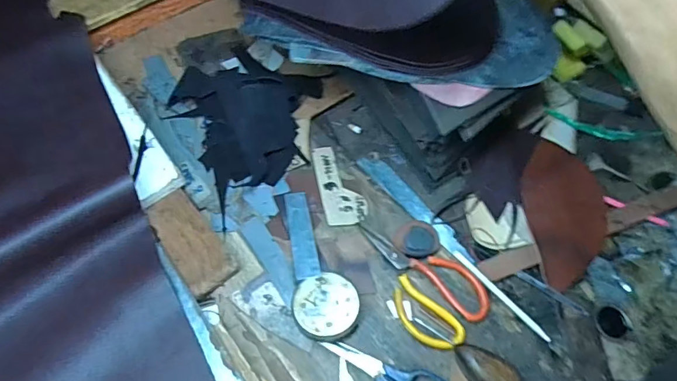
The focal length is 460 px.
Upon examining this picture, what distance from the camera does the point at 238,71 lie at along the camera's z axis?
71.5cm

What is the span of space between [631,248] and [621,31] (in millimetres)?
373

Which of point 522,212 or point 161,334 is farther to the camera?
point 522,212

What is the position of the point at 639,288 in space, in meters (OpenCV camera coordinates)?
(0.374, 0.122, 0.565)

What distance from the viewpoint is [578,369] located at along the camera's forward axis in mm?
511

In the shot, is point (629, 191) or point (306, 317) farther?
point (629, 191)

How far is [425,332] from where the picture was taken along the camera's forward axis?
515mm

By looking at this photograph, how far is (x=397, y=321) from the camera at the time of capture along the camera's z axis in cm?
52.6

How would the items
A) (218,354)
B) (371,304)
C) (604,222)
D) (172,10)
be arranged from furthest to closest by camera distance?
(172,10), (604,222), (371,304), (218,354)

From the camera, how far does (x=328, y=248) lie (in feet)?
1.886

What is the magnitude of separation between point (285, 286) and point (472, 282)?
0.738 ft

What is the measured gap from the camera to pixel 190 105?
2.228 feet

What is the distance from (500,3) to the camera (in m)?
0.621

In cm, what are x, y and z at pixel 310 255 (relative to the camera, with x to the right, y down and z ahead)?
(-3.4, 7.8, 55.1)

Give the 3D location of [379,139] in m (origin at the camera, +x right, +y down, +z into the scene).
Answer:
(0.062, -0.077, 0.681)

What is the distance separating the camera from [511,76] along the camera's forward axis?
1.851 feet

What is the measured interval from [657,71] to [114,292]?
0.553 meters

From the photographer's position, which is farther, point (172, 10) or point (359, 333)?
point (172, 10)

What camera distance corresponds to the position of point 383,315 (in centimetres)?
53.2

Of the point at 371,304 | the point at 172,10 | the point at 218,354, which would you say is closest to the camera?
the point at 218,354

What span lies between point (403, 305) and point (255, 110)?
12.75 inches

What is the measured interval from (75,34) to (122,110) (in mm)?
155

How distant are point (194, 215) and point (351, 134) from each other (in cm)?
25.5
